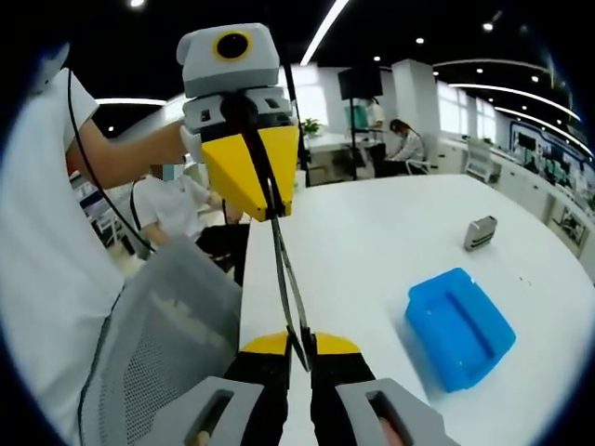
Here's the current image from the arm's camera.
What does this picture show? A wide-angle view from a gripper shows a white table with a blue tray on it, a second white and yellow gripper device, and people working in the background.
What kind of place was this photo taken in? An open-plan office or lab
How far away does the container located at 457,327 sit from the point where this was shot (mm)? 205 millimetres
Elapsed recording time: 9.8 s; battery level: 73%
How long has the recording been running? The recording has been running for 9.8 seconds.
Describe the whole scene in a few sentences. A gripper with black and yellow fingers reaches in from the bottom edge, in front of a white table holding a blue tray and a small grey object. On the left, a person in white is beside another white and yellow gripper device, with a grey mesh bin below. Behind them is a bright room with a dark ceiling, strip lights and people sitting at desks.
